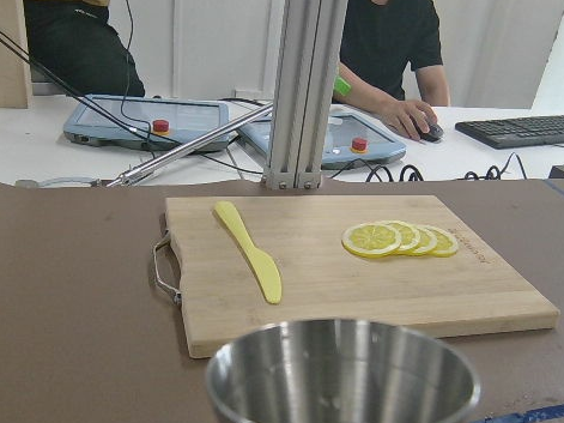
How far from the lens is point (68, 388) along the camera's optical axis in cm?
36.9

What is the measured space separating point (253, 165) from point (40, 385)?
2.253ft

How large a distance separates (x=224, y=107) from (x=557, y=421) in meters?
0.936

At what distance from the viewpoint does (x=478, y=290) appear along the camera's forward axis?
1.658ft

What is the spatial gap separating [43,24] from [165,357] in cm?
128.0

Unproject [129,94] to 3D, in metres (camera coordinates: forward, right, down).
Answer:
(1.345, -0.362, -0.279)

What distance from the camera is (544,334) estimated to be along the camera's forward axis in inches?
19.06

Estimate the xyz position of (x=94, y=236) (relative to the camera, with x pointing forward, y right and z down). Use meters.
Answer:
(0.544, -0.183, 0.025)

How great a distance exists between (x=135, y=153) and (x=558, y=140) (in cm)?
99.9

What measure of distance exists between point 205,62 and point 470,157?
63.53 inches

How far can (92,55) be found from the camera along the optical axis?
136.6 cm

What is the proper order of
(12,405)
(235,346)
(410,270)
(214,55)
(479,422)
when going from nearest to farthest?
(235,346), (12,405), (479,422), (410,270), (214,55)

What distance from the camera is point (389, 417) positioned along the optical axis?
13.6 centimetres

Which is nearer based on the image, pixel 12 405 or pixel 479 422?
pixel 12 405

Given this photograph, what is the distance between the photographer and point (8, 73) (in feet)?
3.638

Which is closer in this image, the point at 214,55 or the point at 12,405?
the point at 12,405

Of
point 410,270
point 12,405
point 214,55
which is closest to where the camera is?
point 12,405

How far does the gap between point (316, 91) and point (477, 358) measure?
337 mm

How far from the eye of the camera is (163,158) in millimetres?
931

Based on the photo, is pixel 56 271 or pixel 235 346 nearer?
pixel 235 346

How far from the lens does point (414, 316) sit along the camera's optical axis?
0.458m

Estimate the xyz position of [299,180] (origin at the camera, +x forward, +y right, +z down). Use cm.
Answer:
(67.6, 2.2, -3.7)

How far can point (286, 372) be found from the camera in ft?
0.452
